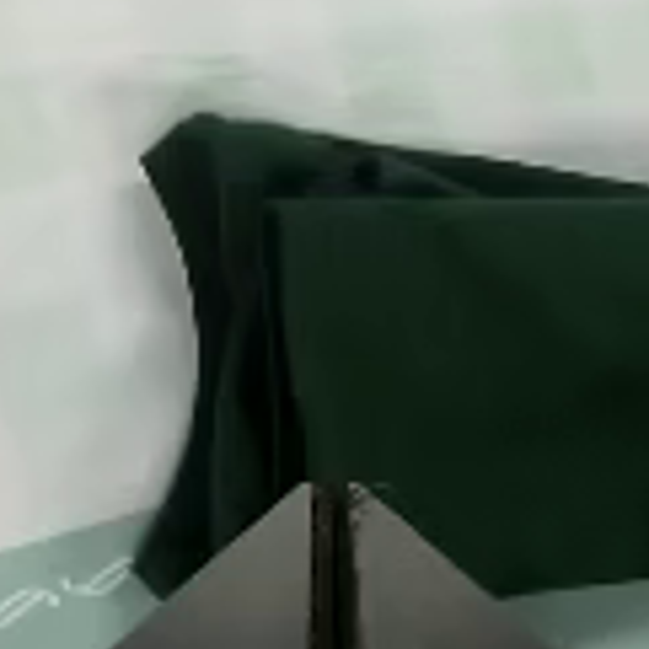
<question>Which object, the spot at 603,190 or the spot at 72,565, has more distance to the camera?</question>
<answer>the spot at 603,190</answer>
<question>The spot at 136,93 is how far from the camera?</question>
<answer>about 46.0 centimetres</answer>
<question>What's the spatial distance between the spot at 142,404 and the spot at 603,190?</question>
<answer>about 21.2 centimetres</answer>
<question>Report the depth value at the spot at 469,158.</question>
<answer>about 50.5 centimetres</answer>
<question>Any idea how far the spot at 512,453 is from the spot at 136,93?</question>
<answer>about 19.0 centimetres</answer>
<question>The spot at 367,469 — depth?</question>
<answer>about 46.0 centimetres</answer>
<question>Camera distance of the spot at 512,453?</question>
<answer>about 48.2 centimetres</answer>
<question>Compute the depth of the spot at 142,404 in camera coordinates.</question>
<answer>about 44.9 centimetres</answer>
